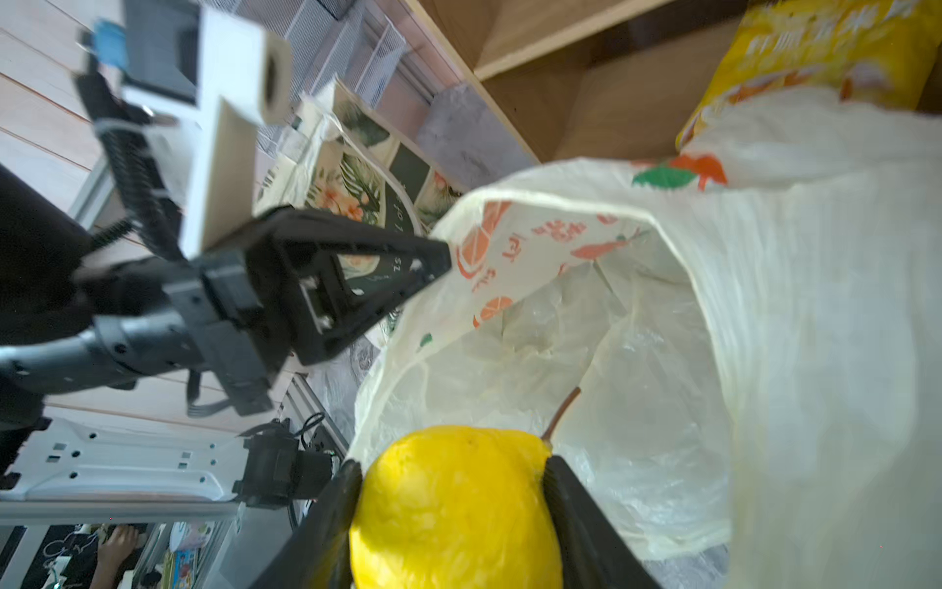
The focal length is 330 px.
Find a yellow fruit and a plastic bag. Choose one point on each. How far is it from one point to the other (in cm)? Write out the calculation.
Yellow fruit: pixel (453, 524), depth ≈ 7.3 cm
Plastic bag: pixel (580, 209), depth ≈ 12.8 cm
Offset in the image plane ≈ 9.3 cm
Depth offset = 12.8 − 7.3 = 5.5 cm
Total distance = √(offset in the image plane² + depth offset²) = √(9.3² + 5.5²) = 10.8 cm
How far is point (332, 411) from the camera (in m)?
0.607
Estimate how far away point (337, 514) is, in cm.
7.5
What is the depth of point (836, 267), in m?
0.076
